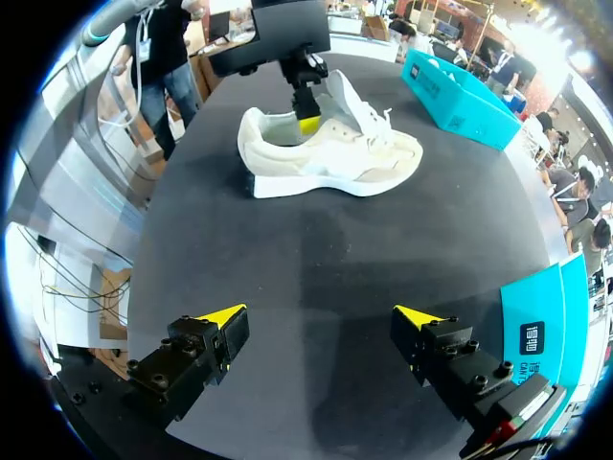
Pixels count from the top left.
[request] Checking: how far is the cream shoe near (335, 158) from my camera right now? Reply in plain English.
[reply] The distance from the camera to the cream shoe near (335, 158) comes out to 0.243 metres.
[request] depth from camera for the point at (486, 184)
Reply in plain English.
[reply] Judging by eye, the point at (486, 184) is 0.346 metres from the camera.
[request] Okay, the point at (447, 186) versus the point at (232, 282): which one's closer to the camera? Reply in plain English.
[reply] Comparing the point at (447, 186) and the point at (232, 282), the smaller distance from the camera belongs to the point at (232, 282).
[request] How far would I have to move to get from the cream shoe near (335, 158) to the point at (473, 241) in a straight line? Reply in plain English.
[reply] The straight-line distance between the cream shoe near (335, 158) and the point at (473, 241) is 0.279 metres.
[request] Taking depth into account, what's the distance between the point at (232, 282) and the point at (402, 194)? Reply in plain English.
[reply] The distance separating the point at (232, 282) and the point at (402, 194) is roughly 0.291 metres.
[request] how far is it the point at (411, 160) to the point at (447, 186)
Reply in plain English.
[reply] As the crow flies, the point at (411, 160) to the point at (447, 186) is 0.125 metres.
